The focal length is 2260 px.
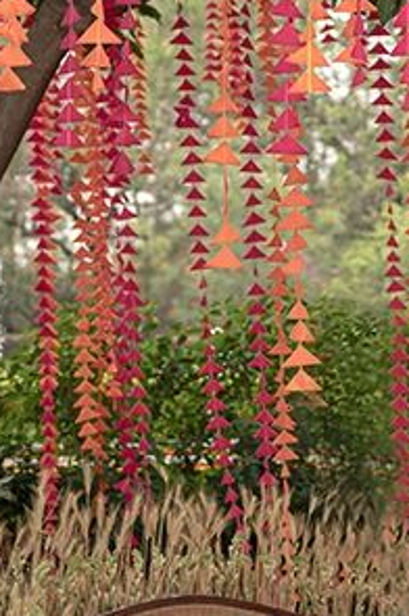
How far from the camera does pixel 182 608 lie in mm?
6775

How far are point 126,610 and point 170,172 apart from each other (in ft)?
67.5

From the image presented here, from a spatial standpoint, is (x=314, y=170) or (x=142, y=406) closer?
(x=142, y=406)

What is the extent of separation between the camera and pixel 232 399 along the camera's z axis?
32.5ft

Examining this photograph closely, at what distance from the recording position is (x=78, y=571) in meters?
6.76

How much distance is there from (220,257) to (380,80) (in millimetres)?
1782

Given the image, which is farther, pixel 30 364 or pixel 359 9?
pixel 30 364

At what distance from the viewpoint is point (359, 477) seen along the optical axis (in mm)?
9764

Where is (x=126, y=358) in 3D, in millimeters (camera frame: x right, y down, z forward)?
(-270, 172, 7818)

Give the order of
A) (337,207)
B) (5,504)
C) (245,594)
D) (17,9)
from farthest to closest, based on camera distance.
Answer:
(337,207)
(5,504)
(245,594)
(17,9)

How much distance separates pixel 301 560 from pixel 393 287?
98cm

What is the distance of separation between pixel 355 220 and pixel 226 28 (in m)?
22.4

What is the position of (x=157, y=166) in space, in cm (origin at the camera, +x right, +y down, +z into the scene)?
(-56, -169, 2700)

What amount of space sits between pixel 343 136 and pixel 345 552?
68.9ft

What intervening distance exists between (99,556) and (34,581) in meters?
0.42

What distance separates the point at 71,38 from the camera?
5.38 meters

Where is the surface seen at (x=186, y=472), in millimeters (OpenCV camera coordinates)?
(-77, 713, 9837)

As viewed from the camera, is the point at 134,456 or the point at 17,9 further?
the point at 134,456

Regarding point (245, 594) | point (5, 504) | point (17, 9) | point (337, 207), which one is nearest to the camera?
point (17, 9)

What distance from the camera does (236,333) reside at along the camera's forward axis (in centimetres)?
1007

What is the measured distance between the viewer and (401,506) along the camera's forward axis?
26.0ft

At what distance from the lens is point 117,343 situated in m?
8.00

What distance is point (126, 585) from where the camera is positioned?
6826 millimetres
